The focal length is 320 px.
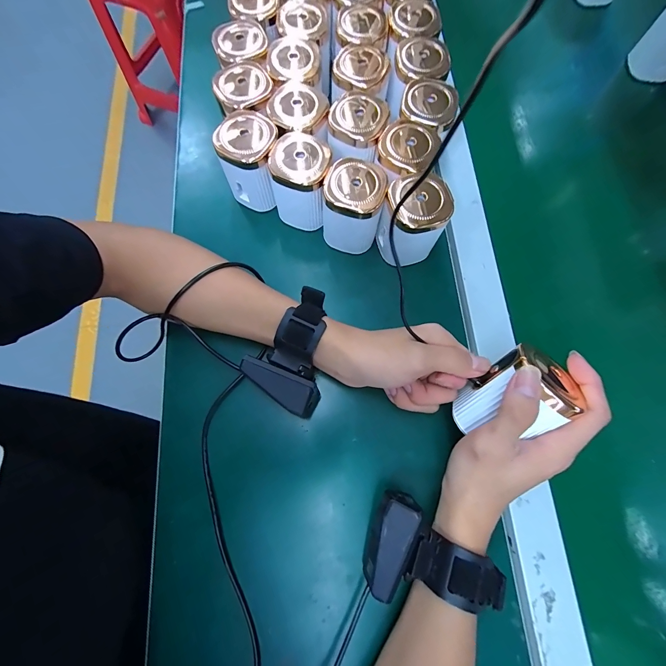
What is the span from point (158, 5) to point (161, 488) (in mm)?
1339

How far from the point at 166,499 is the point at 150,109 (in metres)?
1.54

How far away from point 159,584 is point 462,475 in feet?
0.89

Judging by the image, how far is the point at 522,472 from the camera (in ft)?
0.72

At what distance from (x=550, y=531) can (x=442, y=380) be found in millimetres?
163

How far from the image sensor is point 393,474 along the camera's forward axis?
11.27 inches

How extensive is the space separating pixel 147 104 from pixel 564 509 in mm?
1868

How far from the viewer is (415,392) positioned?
25.5 cm

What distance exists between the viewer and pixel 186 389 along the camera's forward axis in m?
0.30

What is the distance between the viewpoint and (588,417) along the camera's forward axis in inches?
8.41

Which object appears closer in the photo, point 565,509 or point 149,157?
point 565,509

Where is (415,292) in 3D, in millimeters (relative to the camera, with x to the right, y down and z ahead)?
(89, -44, 344)

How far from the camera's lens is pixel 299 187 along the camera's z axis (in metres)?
0.28

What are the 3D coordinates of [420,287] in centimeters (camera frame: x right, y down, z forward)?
(9.6, -5.0, 34.5)

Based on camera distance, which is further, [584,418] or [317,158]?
[317,158]

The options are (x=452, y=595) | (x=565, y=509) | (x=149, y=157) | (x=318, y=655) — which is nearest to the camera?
(x=452, y=595)

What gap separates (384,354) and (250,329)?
0.12m

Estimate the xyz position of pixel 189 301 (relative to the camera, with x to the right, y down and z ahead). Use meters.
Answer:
(-0.125, -0.027, 0.275)

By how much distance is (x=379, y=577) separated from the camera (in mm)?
233

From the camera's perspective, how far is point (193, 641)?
26.0cm

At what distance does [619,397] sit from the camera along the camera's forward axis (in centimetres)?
63.8

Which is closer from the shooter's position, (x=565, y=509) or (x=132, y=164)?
(x=565, y=509)

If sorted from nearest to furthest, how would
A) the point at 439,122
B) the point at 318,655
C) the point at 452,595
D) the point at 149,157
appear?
the point at 452,595 → the point at 318,655 → the point at 439,122 → the point at 149,157
